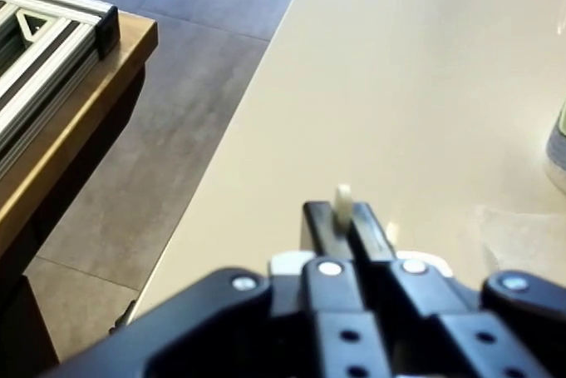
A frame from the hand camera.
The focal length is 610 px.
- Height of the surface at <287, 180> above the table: 0.000 meters.
